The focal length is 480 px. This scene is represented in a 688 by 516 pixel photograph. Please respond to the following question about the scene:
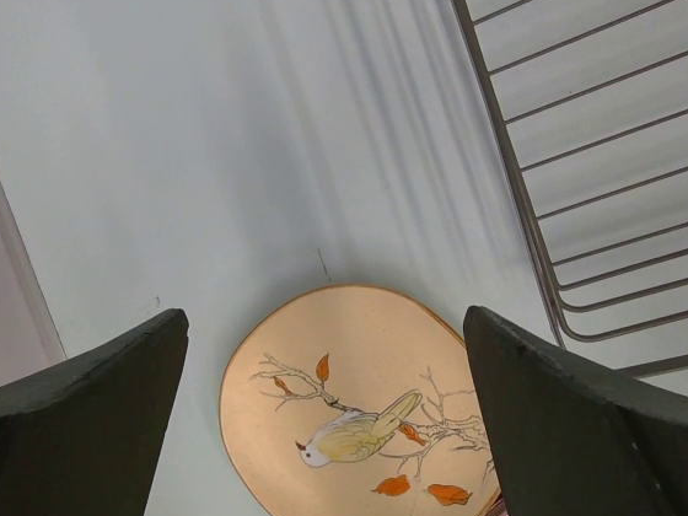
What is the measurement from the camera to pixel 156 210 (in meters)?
0.361

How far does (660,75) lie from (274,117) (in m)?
0.239

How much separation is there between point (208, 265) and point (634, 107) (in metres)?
0.301

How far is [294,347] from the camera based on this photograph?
0.345 meters

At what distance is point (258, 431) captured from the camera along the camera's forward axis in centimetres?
35.8

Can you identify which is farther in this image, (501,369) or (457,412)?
(457,412)

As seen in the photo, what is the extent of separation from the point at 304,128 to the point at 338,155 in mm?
30

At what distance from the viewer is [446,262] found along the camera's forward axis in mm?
327

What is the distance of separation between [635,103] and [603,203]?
6.1cm

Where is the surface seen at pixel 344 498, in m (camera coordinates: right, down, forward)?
(0.000, 0.180, 0.356)

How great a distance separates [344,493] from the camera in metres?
0.357

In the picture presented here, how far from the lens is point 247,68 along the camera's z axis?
33.1 centimetres

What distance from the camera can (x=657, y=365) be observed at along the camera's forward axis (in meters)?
0.311

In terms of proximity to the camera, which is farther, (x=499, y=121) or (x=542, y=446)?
(x=499, y=121)

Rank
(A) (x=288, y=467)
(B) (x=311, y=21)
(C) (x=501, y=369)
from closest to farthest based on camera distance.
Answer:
1. (C) (x=501, y=369)
2. (B) (x=311, y=21)
3. (A) (x=288, y=467)

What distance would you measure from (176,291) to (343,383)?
0.147 m

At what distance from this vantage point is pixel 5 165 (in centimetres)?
38.1

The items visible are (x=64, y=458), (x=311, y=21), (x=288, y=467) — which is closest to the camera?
(x=64, y=458)

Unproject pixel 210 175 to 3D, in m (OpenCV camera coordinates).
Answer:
(-0.098, -0.061, 0.348)

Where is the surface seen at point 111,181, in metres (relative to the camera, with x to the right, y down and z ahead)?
(-0.180, -0.059, 0.365)

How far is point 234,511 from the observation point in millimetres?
388

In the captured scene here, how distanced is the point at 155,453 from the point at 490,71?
28.3cm

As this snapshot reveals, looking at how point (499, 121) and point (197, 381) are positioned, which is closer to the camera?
point (499, 121)
